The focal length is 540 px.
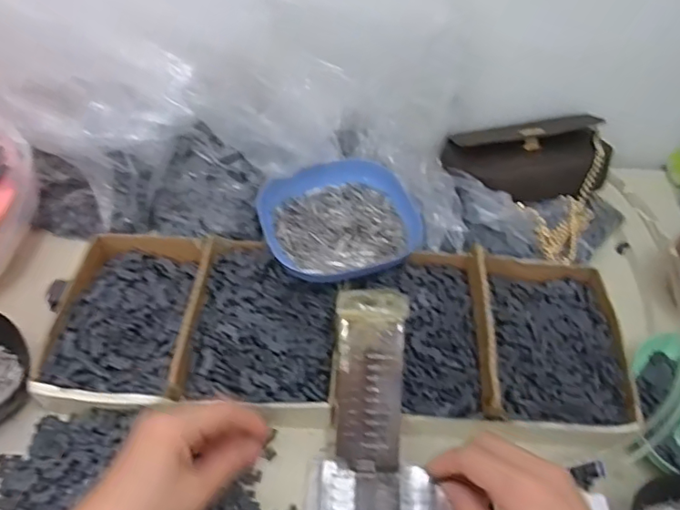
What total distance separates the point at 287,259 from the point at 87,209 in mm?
237

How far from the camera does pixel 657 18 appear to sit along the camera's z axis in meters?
0.697

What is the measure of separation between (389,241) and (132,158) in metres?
0.260

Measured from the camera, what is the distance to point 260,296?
0.493 meters

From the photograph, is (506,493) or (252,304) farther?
(252,304)

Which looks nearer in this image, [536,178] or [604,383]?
[604,383]

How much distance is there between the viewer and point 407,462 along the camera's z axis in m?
0.423

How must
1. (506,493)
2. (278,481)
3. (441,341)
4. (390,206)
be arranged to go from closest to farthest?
(506,493), (278,481), (441,341), (390,206)

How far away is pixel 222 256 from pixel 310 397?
16.7 cm

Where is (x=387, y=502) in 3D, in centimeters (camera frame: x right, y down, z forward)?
(3.5, 18.2, 38.7)

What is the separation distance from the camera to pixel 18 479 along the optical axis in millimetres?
401

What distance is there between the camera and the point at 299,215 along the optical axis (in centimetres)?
52.6

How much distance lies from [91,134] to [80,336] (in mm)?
174

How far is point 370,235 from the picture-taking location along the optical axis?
514 millimetres

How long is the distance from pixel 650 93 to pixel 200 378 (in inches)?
26.18

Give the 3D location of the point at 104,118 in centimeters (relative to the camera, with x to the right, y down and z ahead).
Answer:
(-20.5, -11.8, 48.1)

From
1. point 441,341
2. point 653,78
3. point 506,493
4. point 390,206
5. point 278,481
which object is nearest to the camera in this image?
point 506,493

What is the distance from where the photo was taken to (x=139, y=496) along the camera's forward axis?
0.300 metres

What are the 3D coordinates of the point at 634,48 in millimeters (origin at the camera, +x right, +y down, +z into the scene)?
(398, -277, 719)

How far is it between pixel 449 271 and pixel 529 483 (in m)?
0.243

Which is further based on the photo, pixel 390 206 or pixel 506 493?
pixel 390 206

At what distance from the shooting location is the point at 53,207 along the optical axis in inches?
22.66

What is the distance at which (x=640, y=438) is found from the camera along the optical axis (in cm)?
40.1
